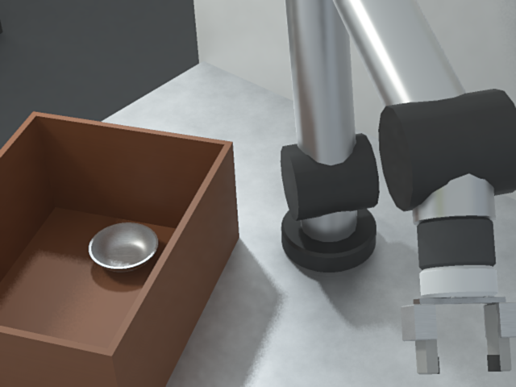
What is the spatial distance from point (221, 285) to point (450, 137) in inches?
21.46

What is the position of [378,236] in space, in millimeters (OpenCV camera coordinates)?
(173, 62, 1457)

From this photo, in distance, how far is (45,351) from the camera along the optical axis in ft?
3.602

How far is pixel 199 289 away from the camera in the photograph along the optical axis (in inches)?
52.12

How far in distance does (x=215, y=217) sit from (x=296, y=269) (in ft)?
0.488

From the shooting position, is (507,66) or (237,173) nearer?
(507,66)

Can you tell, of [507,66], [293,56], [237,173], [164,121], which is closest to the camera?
[293,56]

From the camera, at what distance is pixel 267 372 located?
49.77 inches

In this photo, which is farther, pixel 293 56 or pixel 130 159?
pixel 130 159

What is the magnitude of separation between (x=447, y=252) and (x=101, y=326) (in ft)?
1.862

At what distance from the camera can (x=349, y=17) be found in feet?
3.493

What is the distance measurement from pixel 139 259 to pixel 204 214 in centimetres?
18.1

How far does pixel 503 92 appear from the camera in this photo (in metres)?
0.965

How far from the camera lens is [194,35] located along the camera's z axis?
325.6 cm

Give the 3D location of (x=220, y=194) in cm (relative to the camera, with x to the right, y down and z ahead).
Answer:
(-5.0, 0.2, 134.7)

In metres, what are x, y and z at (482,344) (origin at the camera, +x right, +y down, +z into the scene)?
(0.285, 0.192, 1.286)

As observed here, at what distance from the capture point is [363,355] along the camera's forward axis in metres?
1.280

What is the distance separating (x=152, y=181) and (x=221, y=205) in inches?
5.30

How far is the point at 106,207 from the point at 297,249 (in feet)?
0.994

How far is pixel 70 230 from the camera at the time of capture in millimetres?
1491

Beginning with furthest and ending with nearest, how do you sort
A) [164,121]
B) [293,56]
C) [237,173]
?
[164,121]
[237,173]
[293,56]

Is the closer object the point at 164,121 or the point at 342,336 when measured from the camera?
the point at 342,336

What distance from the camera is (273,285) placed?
4.553ft
